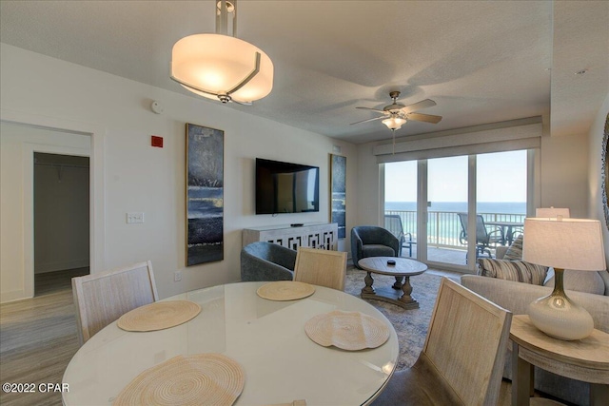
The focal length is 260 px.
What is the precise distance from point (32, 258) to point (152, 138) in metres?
2.36

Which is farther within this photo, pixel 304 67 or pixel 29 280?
pixel 29 280

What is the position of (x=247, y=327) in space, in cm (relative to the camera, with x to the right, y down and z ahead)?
(-26, 56, 119)

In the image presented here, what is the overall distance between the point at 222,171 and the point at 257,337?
2739mm

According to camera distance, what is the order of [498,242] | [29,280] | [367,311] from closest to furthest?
[367,311], [29,280], [498,242]

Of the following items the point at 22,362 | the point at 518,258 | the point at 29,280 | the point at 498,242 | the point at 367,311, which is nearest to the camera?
the point at 367,311

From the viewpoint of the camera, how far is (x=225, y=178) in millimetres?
3551

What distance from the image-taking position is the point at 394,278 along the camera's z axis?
13.3 ft

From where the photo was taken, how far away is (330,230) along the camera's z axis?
4.80 metres

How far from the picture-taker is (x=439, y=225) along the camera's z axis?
521cm

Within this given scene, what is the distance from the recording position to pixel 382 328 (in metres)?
1.16

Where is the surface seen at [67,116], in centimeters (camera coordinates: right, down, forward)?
(-218, -79, 242)

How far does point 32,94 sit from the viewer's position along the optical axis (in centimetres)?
227

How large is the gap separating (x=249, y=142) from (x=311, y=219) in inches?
72.6

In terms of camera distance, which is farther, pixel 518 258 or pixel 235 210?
pixel 235 210

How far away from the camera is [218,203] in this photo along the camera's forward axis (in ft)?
11.3

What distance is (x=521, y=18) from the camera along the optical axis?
176 cm

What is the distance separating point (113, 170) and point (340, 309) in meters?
2.62

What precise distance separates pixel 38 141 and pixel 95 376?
414 cm

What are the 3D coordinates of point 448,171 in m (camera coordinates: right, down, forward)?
(2.64, -0.58, 4.84)

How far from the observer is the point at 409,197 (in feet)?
17.4

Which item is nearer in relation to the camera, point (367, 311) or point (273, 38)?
point (367, 311)

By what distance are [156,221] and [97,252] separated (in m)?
0.60
